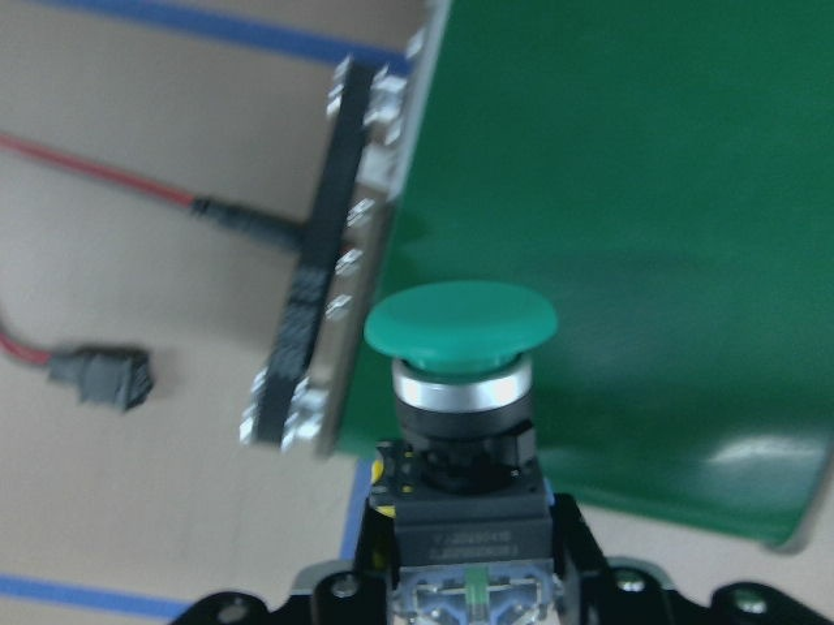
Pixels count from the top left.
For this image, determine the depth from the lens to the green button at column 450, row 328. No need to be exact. roughly 14 centimeters
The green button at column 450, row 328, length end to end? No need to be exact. roughly 5 centimeters
